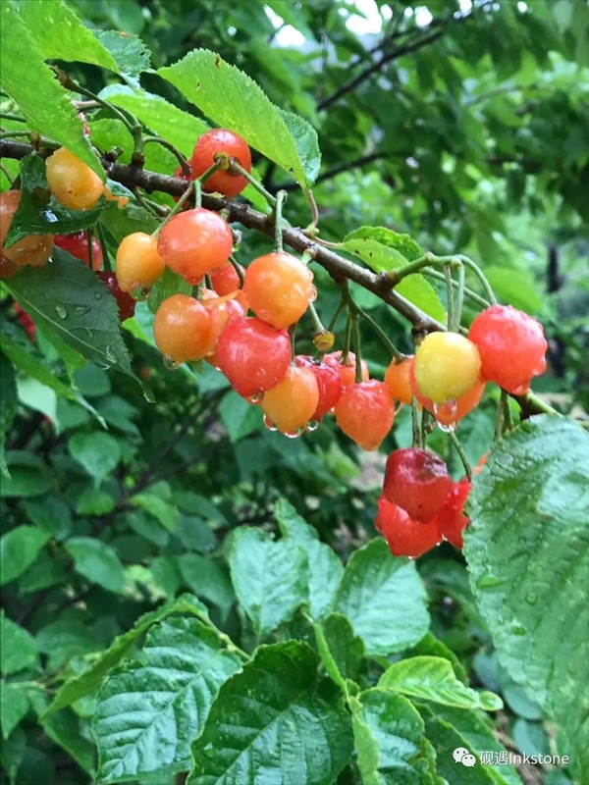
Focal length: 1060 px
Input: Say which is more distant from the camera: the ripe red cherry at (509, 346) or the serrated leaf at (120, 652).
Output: serrated leaf
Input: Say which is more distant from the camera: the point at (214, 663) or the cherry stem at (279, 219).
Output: point at (214, 663)
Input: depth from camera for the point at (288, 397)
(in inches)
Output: 8.4
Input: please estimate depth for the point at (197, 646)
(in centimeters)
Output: 28.3
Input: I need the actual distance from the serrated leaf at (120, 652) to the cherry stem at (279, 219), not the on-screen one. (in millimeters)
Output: 140
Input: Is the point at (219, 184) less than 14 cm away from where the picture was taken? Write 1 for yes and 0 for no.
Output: 0
